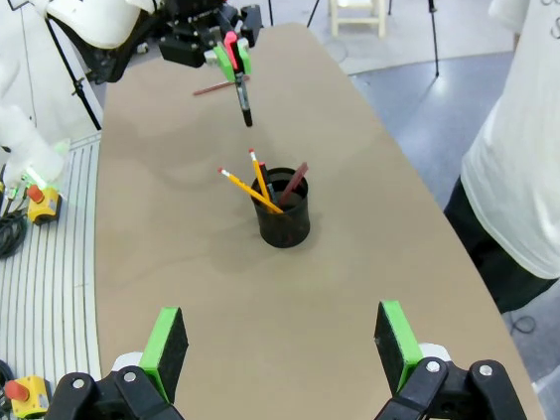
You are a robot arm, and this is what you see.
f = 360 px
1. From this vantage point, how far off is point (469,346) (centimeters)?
44.0 cm.
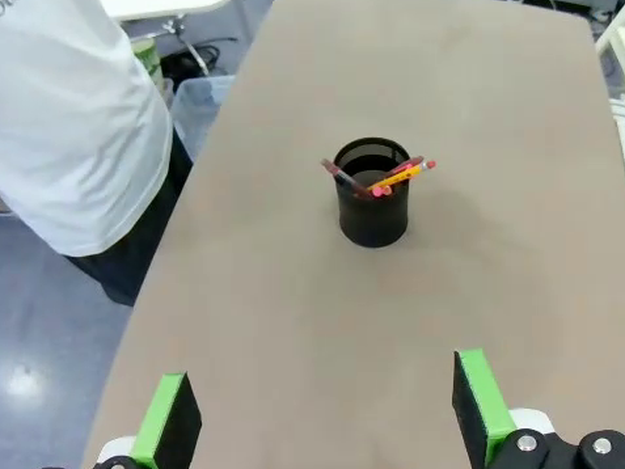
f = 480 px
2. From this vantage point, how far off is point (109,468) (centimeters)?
9.7 cm.
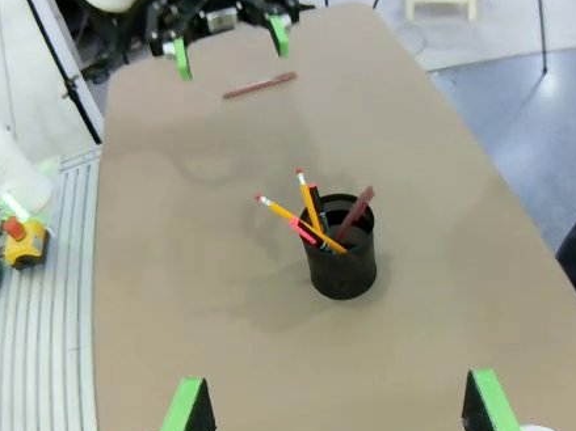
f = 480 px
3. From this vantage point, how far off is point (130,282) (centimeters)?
63.6 cm.
